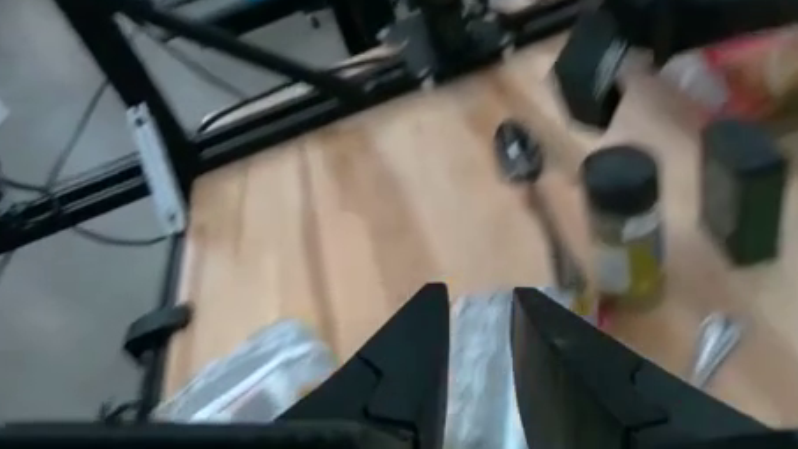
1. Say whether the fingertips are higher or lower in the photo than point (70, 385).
higher
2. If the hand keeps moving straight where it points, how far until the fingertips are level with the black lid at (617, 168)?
8.5in
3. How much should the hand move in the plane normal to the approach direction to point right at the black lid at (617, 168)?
right 3.7in, then down 1.4in
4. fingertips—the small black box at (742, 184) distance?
11.1in
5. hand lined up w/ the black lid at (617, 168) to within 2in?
no
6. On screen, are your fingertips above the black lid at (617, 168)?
no
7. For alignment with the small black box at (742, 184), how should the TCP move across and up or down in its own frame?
right 6.7in, then down 1.8in
